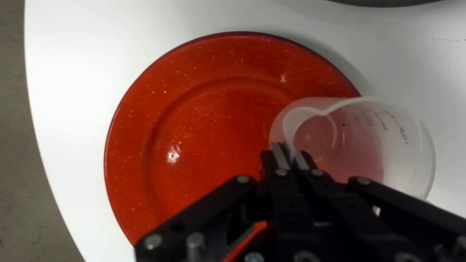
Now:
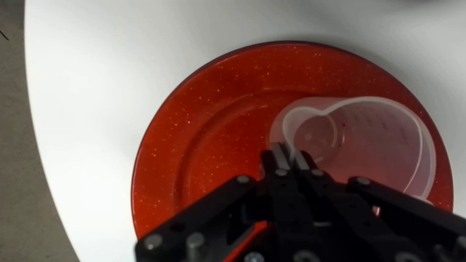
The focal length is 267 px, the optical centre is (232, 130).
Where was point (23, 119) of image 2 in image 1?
[22, 62]
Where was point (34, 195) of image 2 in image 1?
[24, 138]
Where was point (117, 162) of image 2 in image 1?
[98, 117]
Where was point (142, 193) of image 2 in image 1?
[115, 147]
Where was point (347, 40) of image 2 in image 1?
[321, 42]
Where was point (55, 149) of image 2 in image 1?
[44, 95]
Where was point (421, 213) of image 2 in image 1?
on the gripper
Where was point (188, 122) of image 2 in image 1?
[165, 92]
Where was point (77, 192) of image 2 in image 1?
[59, 138]
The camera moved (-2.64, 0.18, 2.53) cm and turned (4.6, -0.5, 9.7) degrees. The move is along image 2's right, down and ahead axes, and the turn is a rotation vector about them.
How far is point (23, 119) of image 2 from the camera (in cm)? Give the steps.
Same point in image 1: (22, 62)
Lens distortion: small
With the camera's turn undone = (22, 62) rotated by (-4.6, 0.5, -9.7) degrees = (22, 120)
Disparity in x = 22 - 23 = -1 px, too small to triangulate
Depth by eye ≈ 107.5 cm
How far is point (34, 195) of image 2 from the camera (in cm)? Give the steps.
Same point in image 1: (24, 138)
Lens distortion: small
With the camera's turn undone = (24, 138) rotated by (-4.6, 0.5, -9.7) degrees = (32, 194)
Disparity in x = 32 - 34 = -2 px, too small to triangulate
Depth by eye ≈ 112.4 cm
